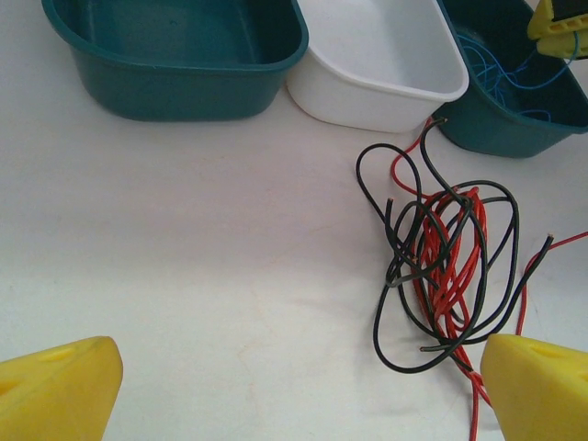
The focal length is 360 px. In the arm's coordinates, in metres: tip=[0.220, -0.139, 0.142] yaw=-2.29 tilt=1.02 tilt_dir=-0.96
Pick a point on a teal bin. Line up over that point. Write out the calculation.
Teal bin: at (178, 41)
Spot straight below the gripper: (216, 392)
Gap right in the image ≈ -0.062 m
Gap up in the image ≈ 0.266 m
Image right, in the arm's axes = (cos(yaw), sin(yaw)) = (cos(-2.29), sin(-2.29)) = (-0.659, -0.752)
Image up, in the arm's axes = (-sin(yaw), cos(yaw)) = (0.752, -0.659)
Move = gap right × image right + gap up × image up = -0.062 × (-0.659, -0.752) + 0.266 × (0.752, -0.659) = (0.241, -0.129) m
New position = tip + move = (0.220, -0.139) + (0.241, -0.129) = (0.461, -0.268) m
Length of the move = √(0.241² + (-0.129)²) = 0.273 m
Already lined up (within 0.02 m)? 0.273 ≥ 0.02, so no
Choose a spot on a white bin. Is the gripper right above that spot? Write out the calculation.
White bin: at (380, 66)
Spot straight below the gripper: (216, 392)
Gap right in the image ≈ 0.141 m
Gap up in the image ≈ 0.322 m
Image right, in the arm's axes = (cos(yaw), sin(yaw)) = (cos(-2.29), sin(-2.29)) = (-0.659, -0.752)
Image up, in the arm's axes = (-sin(yaw), cos(yaw)) = (0.752, -0.659)
Move = gap right × image right + gap up × image up = 0.141 × (-0.659, -0.752) + 0.322 × (0.752, -0.659) = (0.149, -0.318) m
New position = tip + move = (0.220, -0.139) + (0.149, -0.318) = (0.369, -0.457) m
Length of the move = √(0.149² + (-0.318)²) = 0.351 m
Lined up (within 0.02 m)? 0.351 ≥ 0.02, so no
